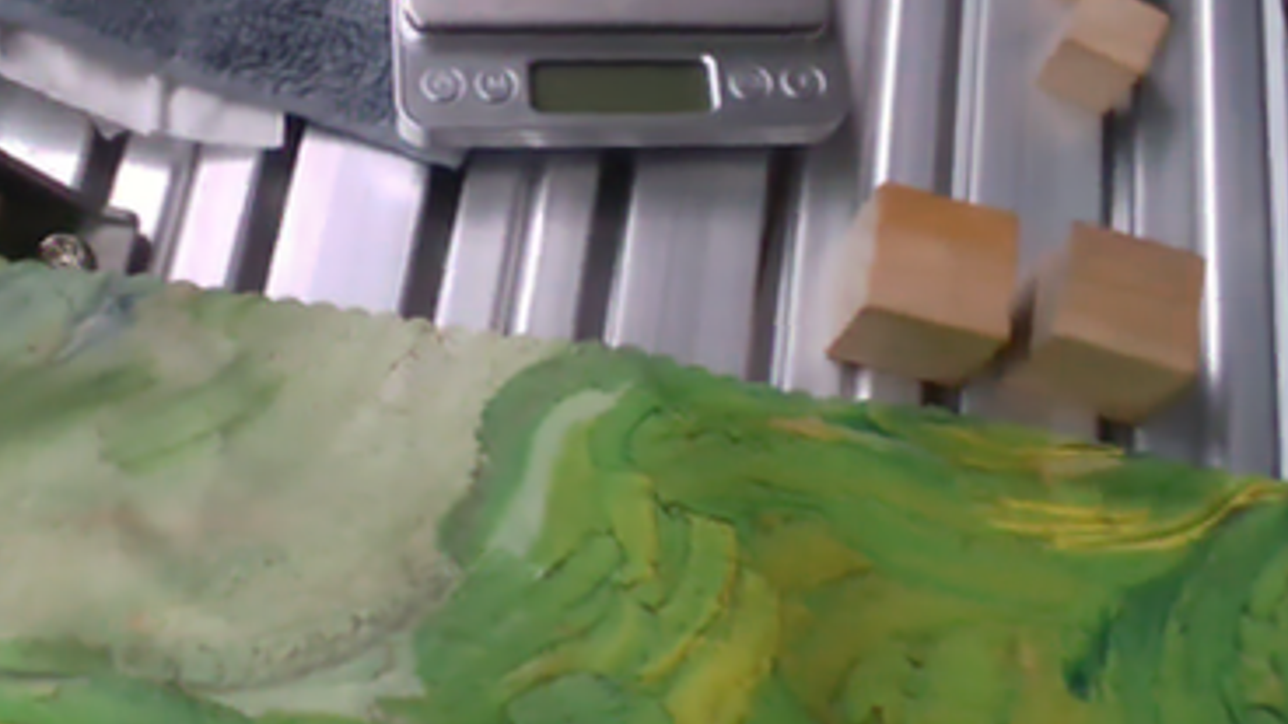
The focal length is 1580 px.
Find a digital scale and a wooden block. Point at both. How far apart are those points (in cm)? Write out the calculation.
Digital scale: at (614, 12), depth ≈ 37.1 cm
Wooden block: at (1118, 26), depth ≈ 38.4 cm
Offset in the image plane ≈ 12.3 cm
Depth offset = 38.4 − 37.1 = 1.3 cm
Total distance = √(offset in the image plane² + depth offset²) = √(12.3² + 1.3²) = 12.4 cm
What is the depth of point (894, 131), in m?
0.390
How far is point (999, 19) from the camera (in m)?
0.405
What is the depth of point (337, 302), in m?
0.362
